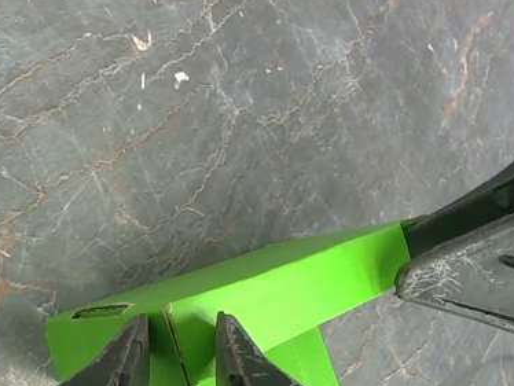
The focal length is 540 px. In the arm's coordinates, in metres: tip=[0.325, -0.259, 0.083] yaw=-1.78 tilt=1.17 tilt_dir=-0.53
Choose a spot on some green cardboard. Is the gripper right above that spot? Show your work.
Green cardboard: at (292, 286)
Going straight down, the gripper lands at: (180, 329)
Error right in the image ≈ 0.040 m
Error up in the image ≈ 0.015 m
Image right, in the arm's axes = (cos(yaw), sin(yaw)) = (cos(-1.78), sin(-1.78)) = (-0.208, -0.978)
Image up, in the arm's axes = (-sin(yaw), cos(yaw)) = (0.978, -0.208)
Move = error right · image right + error up · image up = 0.040 · (-0.208, -0.978) + 0.015 · (0.978, -0.208) = (0.006, -0.042) m
Goal = tip + move = (0.325, -0.259) + (0.006, -0.042) = (0.331, -0.301) m
Distance to move = √(0.006² + (-0.042)²) = 0.042 m
Lined up (within 0.02 m)? 0.042 ≥ 0.02, so no
